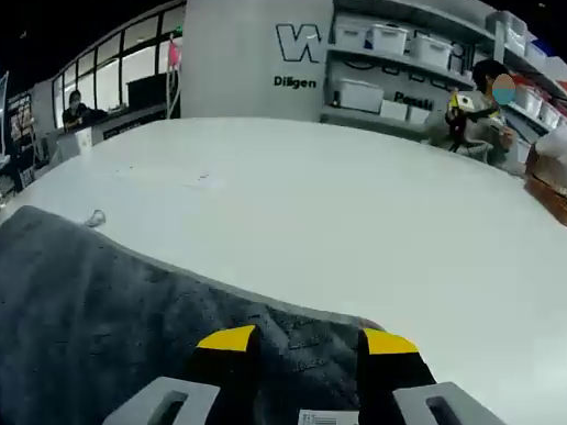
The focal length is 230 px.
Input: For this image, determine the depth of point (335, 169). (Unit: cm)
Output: The camera is 40.4 cm from point (335, 169).
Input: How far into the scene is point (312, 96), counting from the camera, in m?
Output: 2.250 m from the camera.
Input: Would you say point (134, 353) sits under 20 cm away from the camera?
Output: Yes.
